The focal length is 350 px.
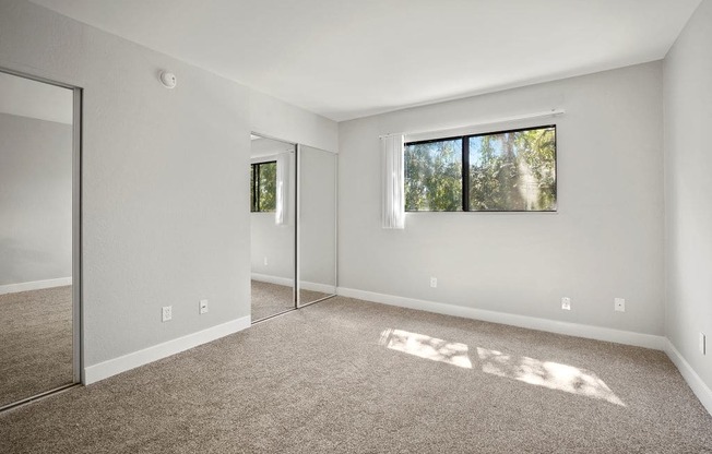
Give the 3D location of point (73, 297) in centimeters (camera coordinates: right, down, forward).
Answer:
(-197, 49, 243)

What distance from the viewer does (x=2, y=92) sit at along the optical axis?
7.02ft

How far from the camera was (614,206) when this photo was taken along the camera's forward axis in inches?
126

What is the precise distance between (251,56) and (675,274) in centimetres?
390

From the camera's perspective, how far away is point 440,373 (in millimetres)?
2607

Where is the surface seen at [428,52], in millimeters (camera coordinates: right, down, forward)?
(602, -1443, 2887)

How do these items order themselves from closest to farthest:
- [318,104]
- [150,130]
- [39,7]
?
[39,7] → [150,130] → [318,104]

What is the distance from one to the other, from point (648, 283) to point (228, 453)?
3567 millimetres

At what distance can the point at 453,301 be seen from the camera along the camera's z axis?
13.6 feet

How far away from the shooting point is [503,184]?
3801 mm

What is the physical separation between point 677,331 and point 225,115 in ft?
14.2

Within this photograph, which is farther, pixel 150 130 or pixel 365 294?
pixel 365 294

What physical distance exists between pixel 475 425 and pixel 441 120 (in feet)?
10.7

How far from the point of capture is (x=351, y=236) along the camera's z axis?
4.96m

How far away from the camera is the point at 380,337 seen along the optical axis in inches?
133

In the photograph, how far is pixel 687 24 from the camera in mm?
2441

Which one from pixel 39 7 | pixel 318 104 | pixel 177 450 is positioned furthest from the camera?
pixel 318 104

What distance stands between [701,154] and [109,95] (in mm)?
4060

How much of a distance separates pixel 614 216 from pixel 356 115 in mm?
3154

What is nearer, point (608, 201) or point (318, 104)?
point (608, 201)

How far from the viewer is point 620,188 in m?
3.18

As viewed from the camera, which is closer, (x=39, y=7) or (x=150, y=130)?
(x=39, y=7)

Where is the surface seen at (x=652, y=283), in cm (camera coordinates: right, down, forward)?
(263, 50, 309)
